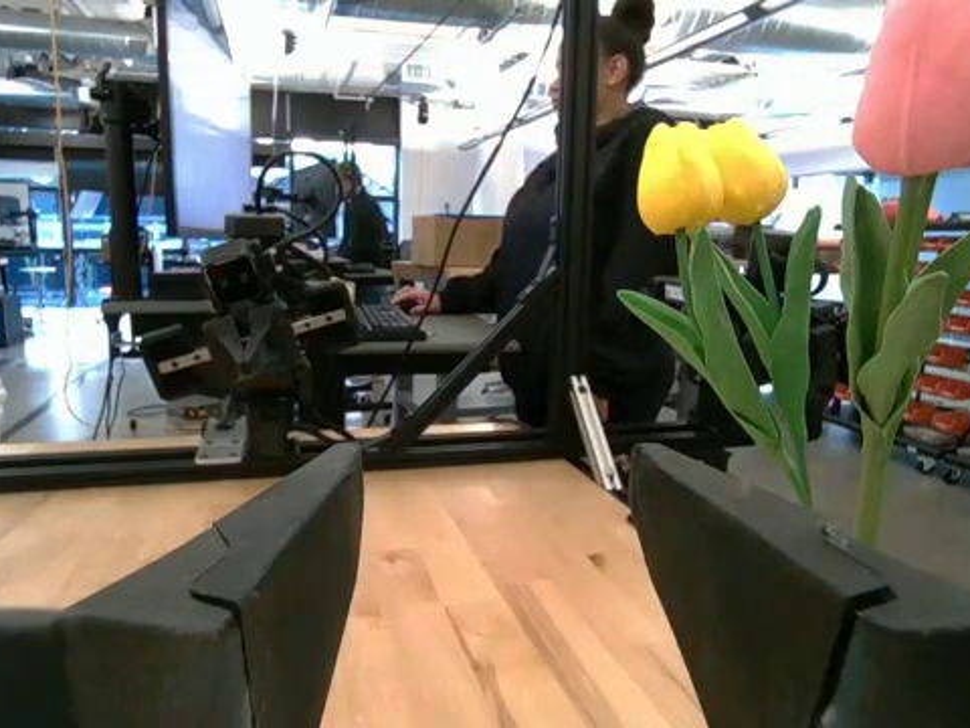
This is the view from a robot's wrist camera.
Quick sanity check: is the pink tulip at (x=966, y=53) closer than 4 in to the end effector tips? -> no
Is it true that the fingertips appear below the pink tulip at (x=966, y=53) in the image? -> yes
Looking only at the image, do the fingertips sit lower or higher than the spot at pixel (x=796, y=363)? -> lower
